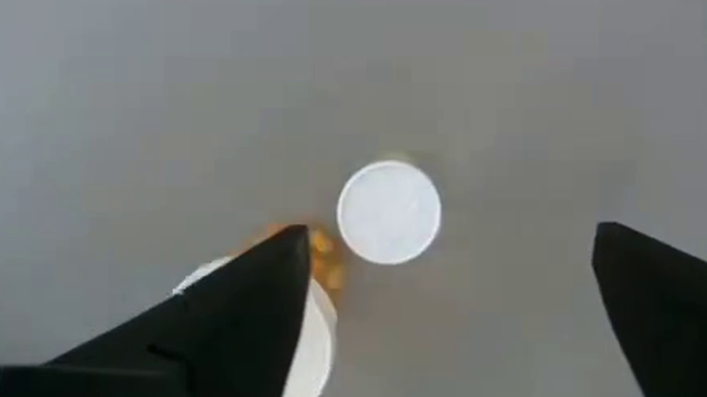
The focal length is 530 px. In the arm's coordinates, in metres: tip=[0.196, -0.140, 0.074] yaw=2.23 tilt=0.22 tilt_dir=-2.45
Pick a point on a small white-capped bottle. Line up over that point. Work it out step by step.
Small white-capped bottle: pixel (391, 213)
Spot straight below the gripper: (446, 183)
Error right in the image ≈ -0.017 m
Error up in the image ≈ 0.003 m
Image right, in the arm's axes = (cos(yaw), sin(yaw)) = (cos(2.23), sin(2.23)) = (-0.612, 0.790)
Image up, in the arm's axes = (-sin(yaw), cos(yaw)) = (-0.790, -0.612)
Move = error right × image right + error up × image up = -0.017 × (-0.612, 0.790) + 0.003 × (-0.790, -0.612) = (0.008, -0.015) m
Goal = tip + move = (0.196, -0.140) + (0.008, -0.015) = (0.204, -0.155) m
Distance to move = √(0.008² + (-0.015)²) = 0.017 m
Lined up already (within 0.02 m)? 0.017 < 0.02, so yes
